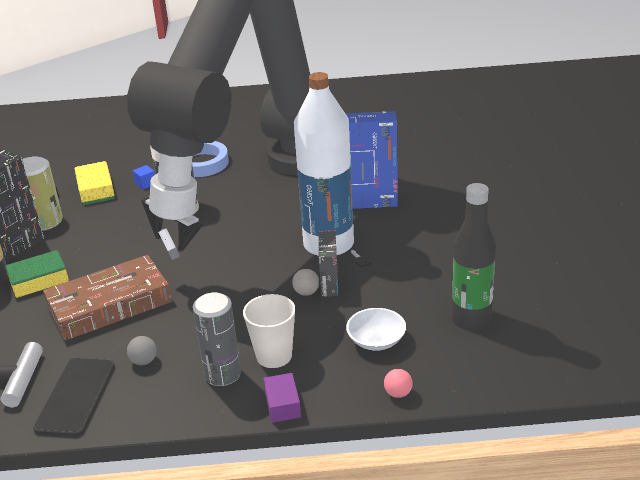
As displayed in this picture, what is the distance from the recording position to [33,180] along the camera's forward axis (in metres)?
1.626

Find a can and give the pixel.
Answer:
(217, 338)

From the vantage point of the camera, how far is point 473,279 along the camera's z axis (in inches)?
52.70

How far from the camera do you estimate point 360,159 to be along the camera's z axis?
1.631 m

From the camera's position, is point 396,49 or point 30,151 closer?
point 30,151

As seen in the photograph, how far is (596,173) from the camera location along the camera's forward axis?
1.744 m

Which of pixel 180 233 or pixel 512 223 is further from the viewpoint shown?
pixel 512 223

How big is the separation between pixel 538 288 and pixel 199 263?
1.846 feet

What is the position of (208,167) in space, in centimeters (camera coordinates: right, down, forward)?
(-21.8, -14.2, 180.9)

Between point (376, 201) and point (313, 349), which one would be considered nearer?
point (313, 349)

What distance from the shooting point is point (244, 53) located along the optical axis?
4.038 metres

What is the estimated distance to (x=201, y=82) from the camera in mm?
1298

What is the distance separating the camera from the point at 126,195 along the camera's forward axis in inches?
69.84

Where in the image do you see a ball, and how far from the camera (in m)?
(305, 282), 1.458 m

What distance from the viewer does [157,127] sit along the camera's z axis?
4.403ft

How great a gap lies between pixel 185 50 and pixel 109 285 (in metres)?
0.394

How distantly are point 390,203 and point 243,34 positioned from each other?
2723mm

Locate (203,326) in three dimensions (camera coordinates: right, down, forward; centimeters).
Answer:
(-15.8, 11.8, 125.9)

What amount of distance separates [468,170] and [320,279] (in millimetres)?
470
